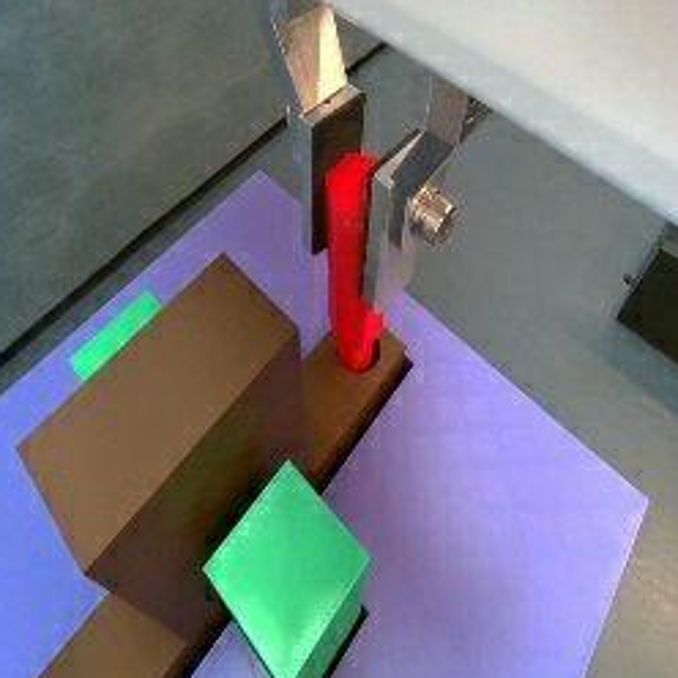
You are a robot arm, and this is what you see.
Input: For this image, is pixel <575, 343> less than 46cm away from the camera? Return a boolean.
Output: true
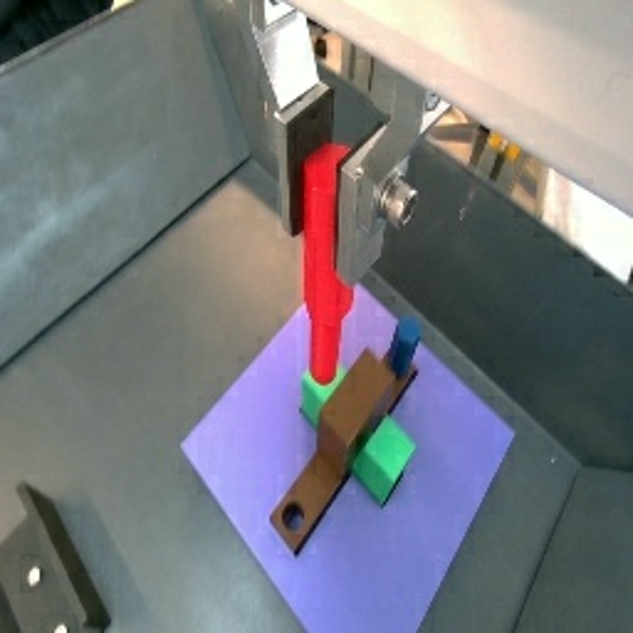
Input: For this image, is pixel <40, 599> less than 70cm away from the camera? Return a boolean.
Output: true
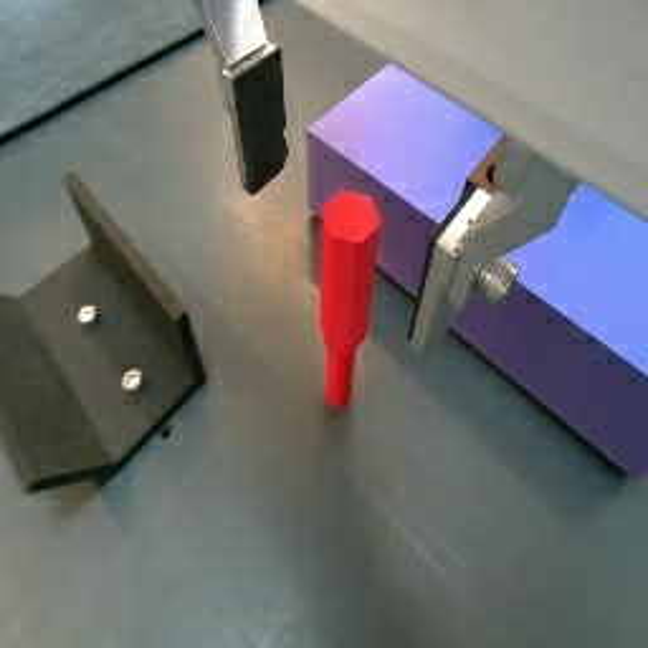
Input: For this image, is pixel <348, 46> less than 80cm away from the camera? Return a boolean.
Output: true
